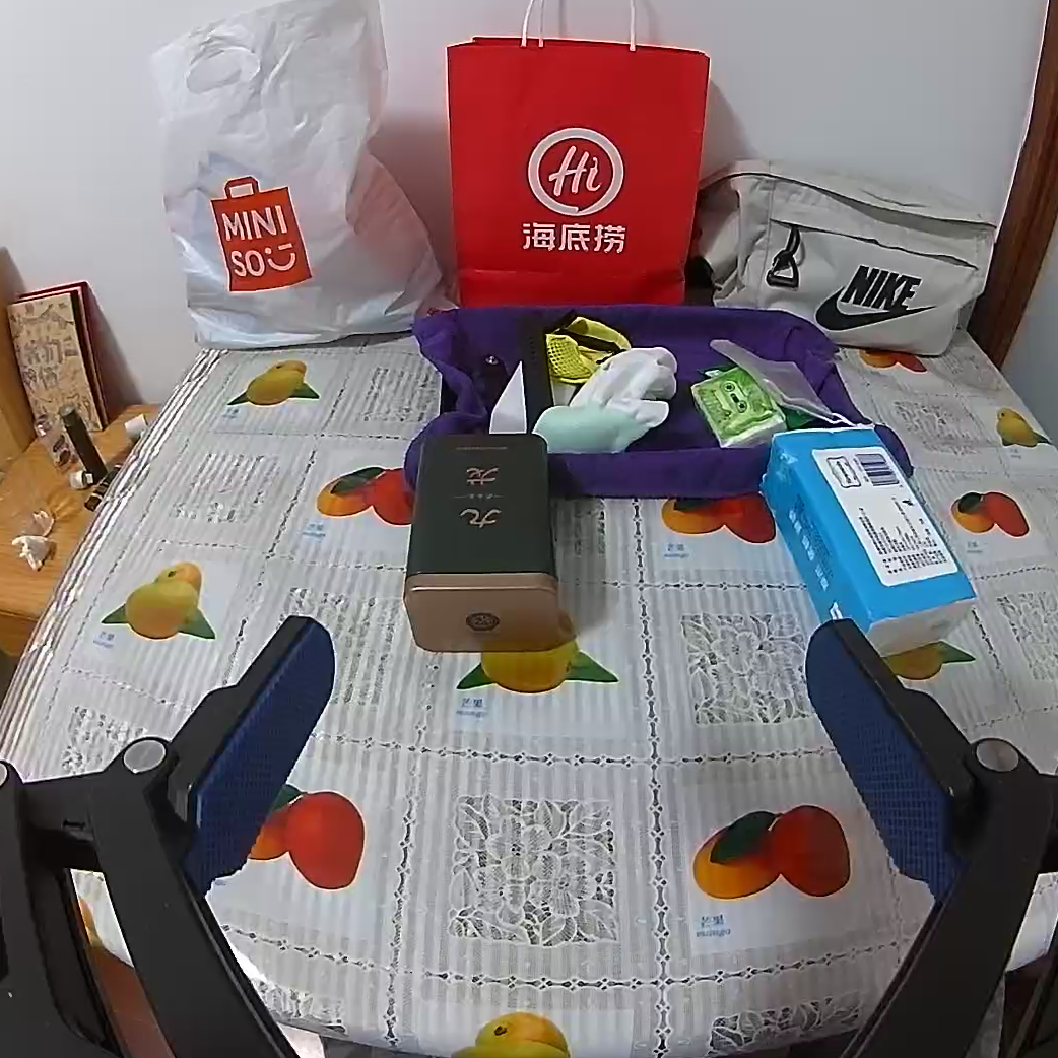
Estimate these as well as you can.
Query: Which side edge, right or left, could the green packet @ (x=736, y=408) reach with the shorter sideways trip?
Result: right
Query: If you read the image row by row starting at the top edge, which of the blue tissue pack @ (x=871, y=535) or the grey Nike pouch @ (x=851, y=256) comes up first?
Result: the grey Nike pouch
